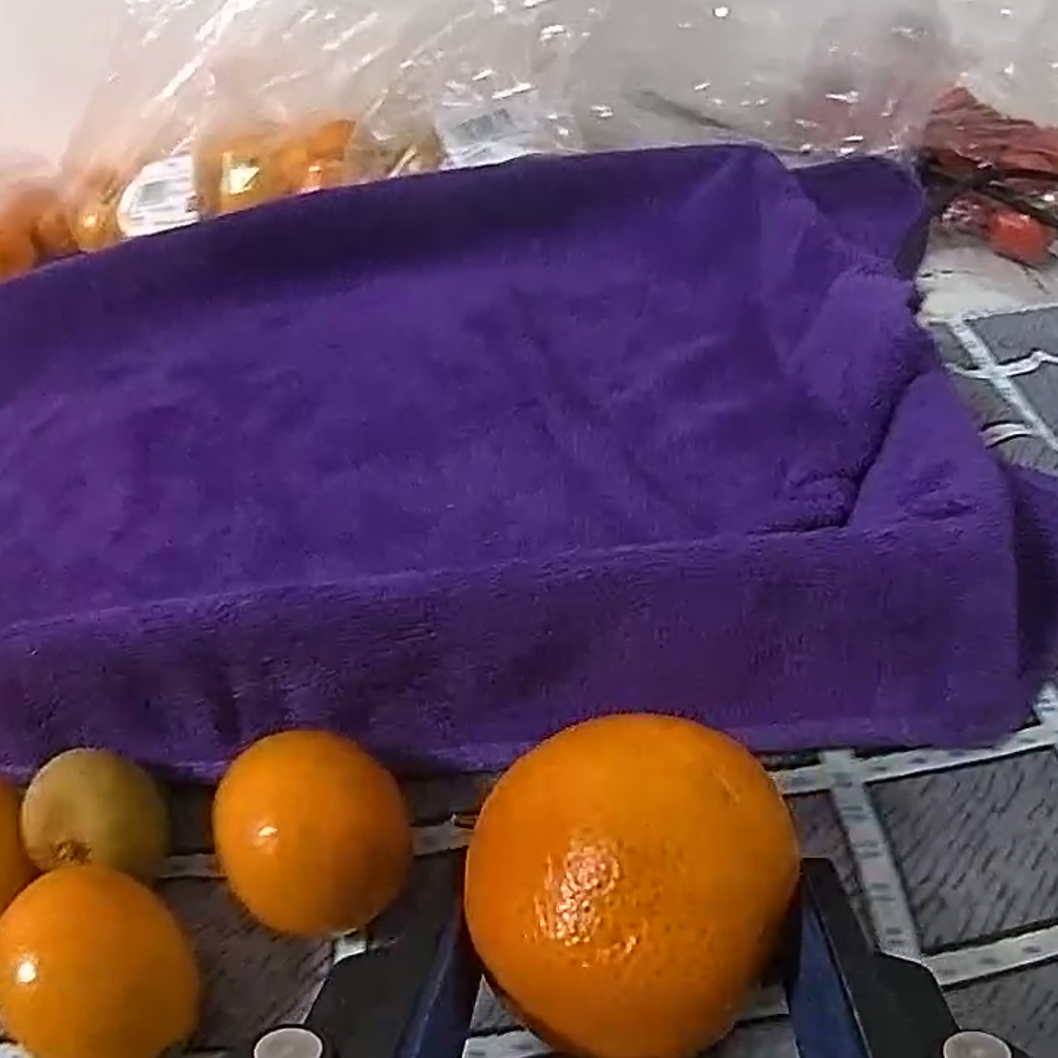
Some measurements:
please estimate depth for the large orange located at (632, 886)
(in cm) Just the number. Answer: 8.9
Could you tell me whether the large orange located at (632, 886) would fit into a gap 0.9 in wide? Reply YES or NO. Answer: NO
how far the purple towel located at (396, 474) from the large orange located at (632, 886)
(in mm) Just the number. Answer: 144
